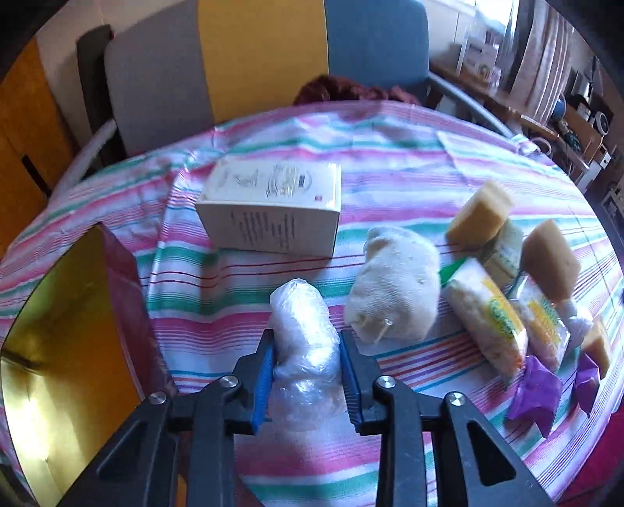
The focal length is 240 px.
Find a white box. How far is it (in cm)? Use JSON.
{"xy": [263, 204], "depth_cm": 14.6}
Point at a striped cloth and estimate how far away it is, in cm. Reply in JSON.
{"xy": [412, 164], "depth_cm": 24.8}
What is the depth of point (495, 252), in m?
0.158
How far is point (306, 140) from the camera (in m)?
0.254
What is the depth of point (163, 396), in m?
0.064
